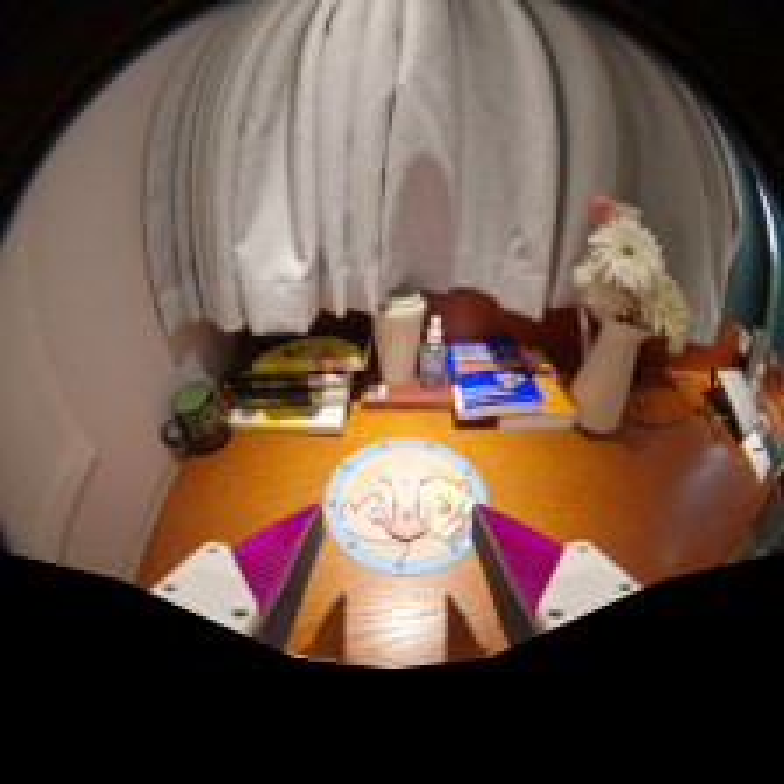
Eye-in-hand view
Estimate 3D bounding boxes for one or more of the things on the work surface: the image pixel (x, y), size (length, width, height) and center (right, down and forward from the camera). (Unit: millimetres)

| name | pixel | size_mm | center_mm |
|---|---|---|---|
| round cartoon placemat | [404, 505] | [209, 205, 42] | [15, 130, 386] |

